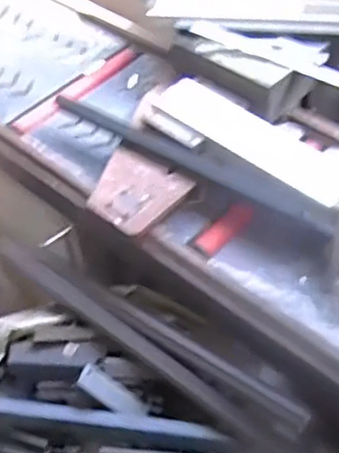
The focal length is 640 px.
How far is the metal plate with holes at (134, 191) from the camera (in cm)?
101.2
